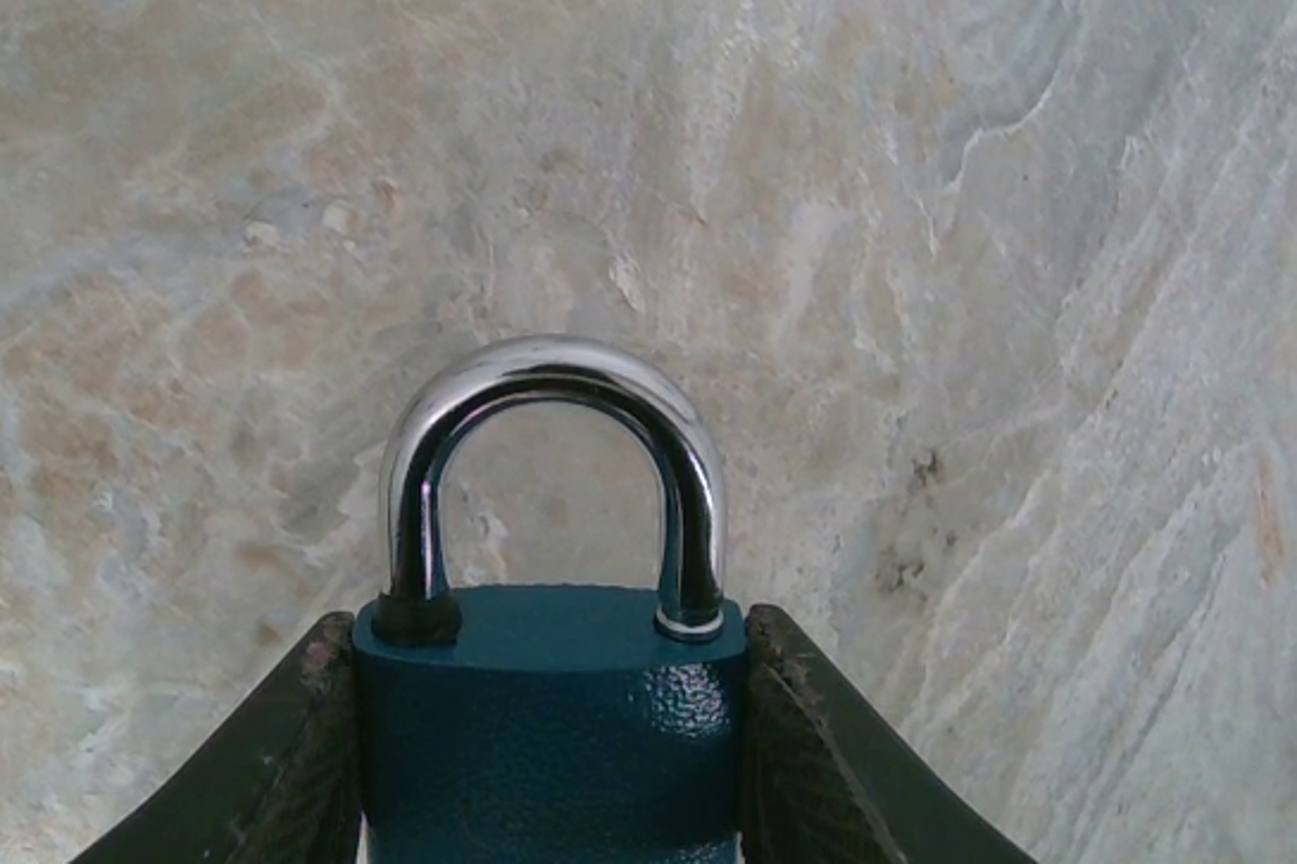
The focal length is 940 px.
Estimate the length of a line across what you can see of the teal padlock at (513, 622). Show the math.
Physical size ≈ 3.7 cm
Opposite edges: (358, 622), (741, 622)
Size in the image = 741 − 358 = 383 px
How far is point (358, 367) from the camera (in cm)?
20.2
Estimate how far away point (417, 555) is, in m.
0.086
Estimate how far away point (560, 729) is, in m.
0.082
